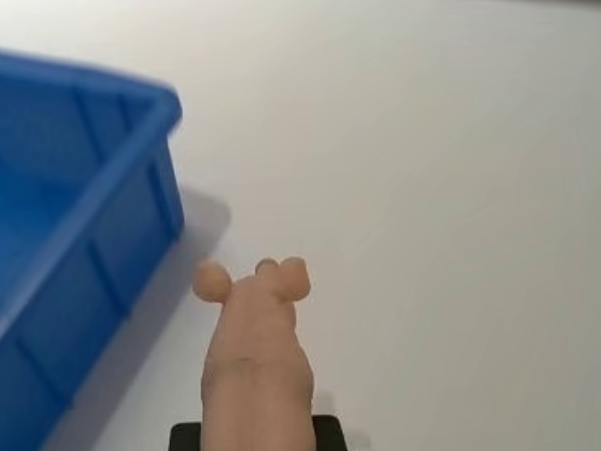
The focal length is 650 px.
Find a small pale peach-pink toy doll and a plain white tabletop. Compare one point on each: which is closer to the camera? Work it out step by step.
Small pale peach-pink toy doll: at (254, 361), depth ~ 16.1 cm
Plain white tabletop: at (503, 180), depth ~ 31.4 cm
Compare the depths: 16.1 < 31.4
Closer to the camera: small pale peach-pink toy doll
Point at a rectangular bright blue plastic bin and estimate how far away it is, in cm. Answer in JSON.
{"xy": [144, 180], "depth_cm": 26.6}
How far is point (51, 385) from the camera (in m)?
0.24
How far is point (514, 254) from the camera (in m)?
0.29
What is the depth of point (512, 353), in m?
0.26
